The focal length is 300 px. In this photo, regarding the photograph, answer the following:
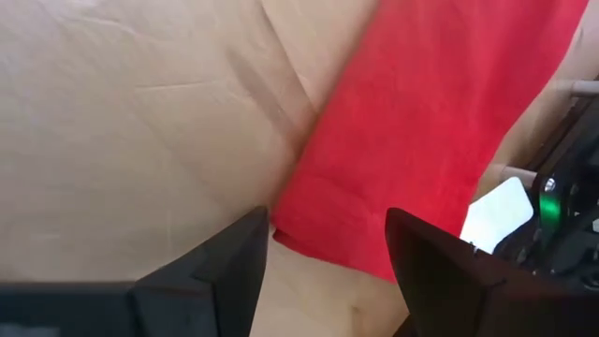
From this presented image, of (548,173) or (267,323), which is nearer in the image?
(267,323)

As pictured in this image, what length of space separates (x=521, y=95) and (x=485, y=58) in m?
0.036

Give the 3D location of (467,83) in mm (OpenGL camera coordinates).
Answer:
(81, 40, -145)

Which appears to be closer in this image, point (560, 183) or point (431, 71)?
point (431, 71)

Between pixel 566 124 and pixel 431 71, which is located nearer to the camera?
pixel 431 71

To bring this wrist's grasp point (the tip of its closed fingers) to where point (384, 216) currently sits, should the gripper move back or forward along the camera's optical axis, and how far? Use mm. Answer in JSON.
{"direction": "forward", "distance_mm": 25}

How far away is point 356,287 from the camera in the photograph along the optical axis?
0.488 feet

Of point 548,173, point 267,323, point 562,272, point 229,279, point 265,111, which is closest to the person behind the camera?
point 229,279

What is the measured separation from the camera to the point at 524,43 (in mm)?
153

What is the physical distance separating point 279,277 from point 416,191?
7.6 centimetres

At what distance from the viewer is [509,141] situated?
196 millimetres

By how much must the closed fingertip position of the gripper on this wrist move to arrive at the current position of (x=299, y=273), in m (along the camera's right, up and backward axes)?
(-0.010, -0.026, -0.016)

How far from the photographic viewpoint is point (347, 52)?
109mm

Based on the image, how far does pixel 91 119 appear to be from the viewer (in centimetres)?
7.4

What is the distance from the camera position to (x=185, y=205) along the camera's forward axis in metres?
0.092

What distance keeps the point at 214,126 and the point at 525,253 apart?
21.8cm

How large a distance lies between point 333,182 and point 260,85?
4.5cm

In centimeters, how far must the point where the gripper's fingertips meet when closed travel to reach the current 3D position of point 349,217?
1.6

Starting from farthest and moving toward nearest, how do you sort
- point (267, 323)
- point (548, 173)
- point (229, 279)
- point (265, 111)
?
point (548, 173), point (267, 323), point (265, 111), point (229, 279)

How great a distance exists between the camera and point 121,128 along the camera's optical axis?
78 mm

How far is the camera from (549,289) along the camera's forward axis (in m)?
0.052

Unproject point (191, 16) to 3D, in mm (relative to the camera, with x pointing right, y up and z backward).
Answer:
(-28, 40, -79)

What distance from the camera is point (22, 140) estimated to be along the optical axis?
0.068 m

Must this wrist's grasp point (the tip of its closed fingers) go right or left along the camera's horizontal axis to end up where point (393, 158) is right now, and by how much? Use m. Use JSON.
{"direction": "right", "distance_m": 0.030}

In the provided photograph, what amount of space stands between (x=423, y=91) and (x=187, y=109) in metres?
0.099

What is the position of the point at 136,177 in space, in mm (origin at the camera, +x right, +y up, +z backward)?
(-45, -3, -83)

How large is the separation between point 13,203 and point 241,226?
53mm
